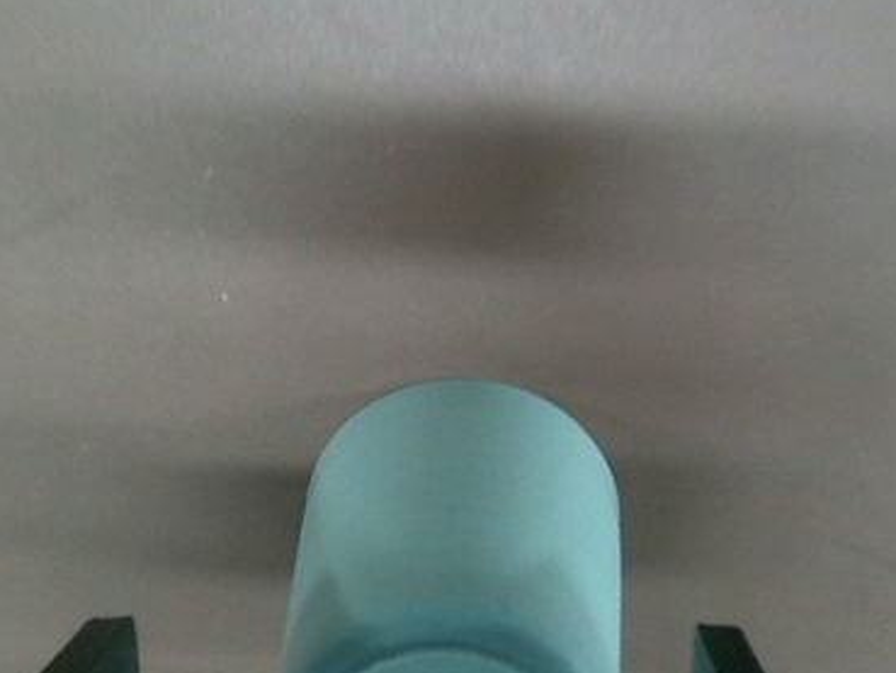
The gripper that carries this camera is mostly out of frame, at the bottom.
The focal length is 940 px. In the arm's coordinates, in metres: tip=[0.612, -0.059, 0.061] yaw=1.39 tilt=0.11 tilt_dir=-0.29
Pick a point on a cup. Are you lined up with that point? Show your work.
Cup: at (460, 642)
Spot straight below the gripper: (425, 647)
Error right in the picture ≈ 0.007 m
Error up in the picture ≈ 0.012 m
Picture right, in the arm's axes = (cos(yaw), sin(yaw)) = (cos(1.39), sin(1.39)) = (0.180, 0.984)
Picture up, in the arm's axes = (-sin(yaw), cos(yaw)) = (-0.984, 0.180)
Move = error right × picture right + error up × picture up = 0.007 × (0.180, 0.984) + 0.012 × (-0.984, 0.180) = (-0.011, 0.009) m
New position = tip + move = (0.612, -0.059) + (-0.011, 0.009) = (0.601, -0.050) m
Distance to move = √((-0.011)² + 0.009²) = 0.014 m
Lined up (within 0.02 m)? 0.014 < 0.02, so yes
